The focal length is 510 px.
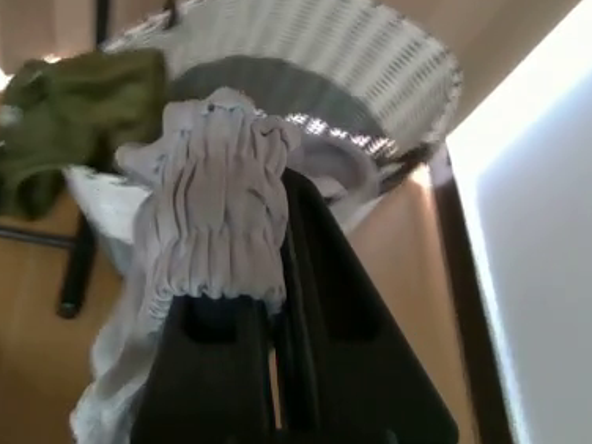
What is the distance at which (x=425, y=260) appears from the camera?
3.584 ft

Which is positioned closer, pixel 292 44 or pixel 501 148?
pixel 292 44

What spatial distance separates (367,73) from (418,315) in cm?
49.3

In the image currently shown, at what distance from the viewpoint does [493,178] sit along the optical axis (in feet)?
3.342

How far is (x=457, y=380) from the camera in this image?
0.989m

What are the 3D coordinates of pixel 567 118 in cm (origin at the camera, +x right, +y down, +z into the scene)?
(43.0, -16.6, 88.3)

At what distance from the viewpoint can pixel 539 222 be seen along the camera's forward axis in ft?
3.042

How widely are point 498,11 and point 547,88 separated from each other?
152 mm

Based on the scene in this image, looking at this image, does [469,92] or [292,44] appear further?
[469,92]

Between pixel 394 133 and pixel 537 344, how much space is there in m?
0.441

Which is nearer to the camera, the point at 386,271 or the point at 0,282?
the point at 0,282

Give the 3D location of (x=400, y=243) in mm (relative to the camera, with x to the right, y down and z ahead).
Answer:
(211, 43, 1105)

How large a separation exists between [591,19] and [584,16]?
1.1 centimetres

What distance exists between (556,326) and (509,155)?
0.306 meters

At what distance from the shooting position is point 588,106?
0.850m

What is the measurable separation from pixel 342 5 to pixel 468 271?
574 mm

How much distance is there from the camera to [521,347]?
0.947 metres

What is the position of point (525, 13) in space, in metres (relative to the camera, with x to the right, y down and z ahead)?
(0.366, -0.338, 0.874)

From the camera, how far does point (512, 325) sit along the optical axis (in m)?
0.964

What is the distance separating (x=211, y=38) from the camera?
667mm

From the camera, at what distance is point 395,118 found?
0.767 meters
